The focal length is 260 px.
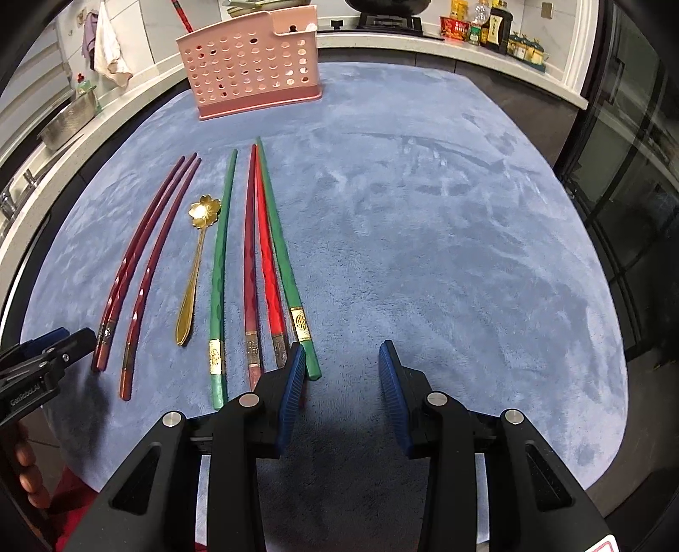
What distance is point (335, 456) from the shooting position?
0.107 meters

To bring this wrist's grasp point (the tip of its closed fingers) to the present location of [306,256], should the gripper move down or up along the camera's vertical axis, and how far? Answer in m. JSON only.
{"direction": "up", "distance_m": 0.055}

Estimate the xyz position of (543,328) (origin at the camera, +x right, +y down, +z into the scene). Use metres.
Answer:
(0.129, 0.028, 0.130)

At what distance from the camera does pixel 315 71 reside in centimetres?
26.0

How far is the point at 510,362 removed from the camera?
123 mm

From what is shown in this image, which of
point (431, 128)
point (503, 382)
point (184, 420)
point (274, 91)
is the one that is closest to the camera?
point (184, 420)

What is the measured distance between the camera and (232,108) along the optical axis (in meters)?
0.286

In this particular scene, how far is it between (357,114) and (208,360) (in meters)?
0.291

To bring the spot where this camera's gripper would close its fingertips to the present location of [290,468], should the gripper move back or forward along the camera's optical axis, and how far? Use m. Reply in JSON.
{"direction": "back", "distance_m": 0.025}

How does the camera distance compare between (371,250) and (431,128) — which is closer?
(371,250)

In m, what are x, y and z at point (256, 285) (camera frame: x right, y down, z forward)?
(-0.052, 0.000, 0.154)

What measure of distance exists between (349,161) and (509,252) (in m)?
0.149

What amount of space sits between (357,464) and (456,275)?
120mm

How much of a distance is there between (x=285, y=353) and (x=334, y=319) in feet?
0.105

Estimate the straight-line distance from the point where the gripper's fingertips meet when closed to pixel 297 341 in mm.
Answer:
27

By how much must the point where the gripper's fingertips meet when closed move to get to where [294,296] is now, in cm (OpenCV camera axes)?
(-2.8, -3.0, 1.9)

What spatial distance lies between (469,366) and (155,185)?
12.92 inches

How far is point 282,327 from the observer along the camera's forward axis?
0.139 m

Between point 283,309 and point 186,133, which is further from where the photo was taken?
point 186,133

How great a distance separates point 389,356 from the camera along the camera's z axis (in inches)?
4.35

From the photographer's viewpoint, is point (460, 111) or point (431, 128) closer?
point (431, 128)

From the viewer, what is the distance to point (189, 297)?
153 mm

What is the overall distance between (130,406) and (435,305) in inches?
8.03

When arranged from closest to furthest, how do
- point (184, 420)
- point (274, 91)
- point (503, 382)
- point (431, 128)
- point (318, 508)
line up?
point (184, 420) < point (318, 508) < point (503, 382) < point (431, 128) < point (274, 91)

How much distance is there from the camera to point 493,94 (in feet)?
1.798

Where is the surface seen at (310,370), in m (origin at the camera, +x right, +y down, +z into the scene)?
(-0.015, 0.043, 0.127)

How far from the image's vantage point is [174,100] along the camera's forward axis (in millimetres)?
394
